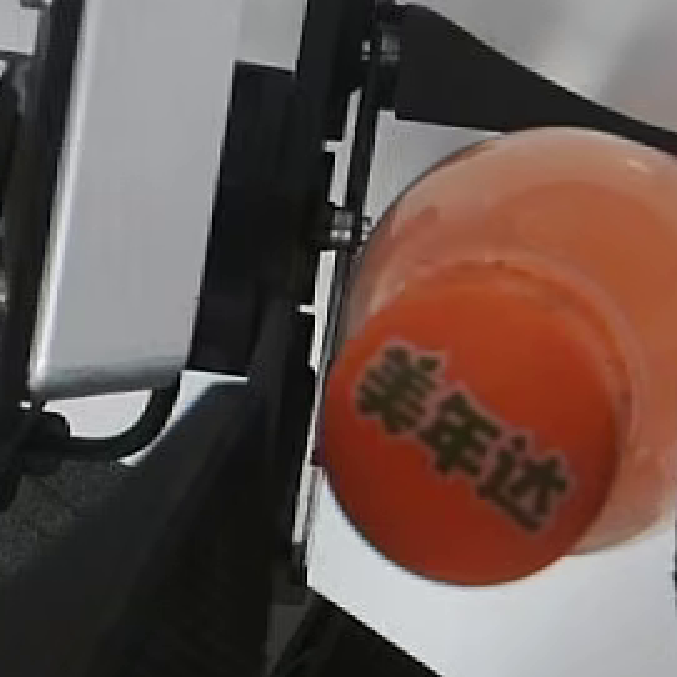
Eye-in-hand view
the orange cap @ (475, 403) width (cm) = 3
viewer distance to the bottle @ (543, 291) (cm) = 12
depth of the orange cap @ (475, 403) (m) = 0.11
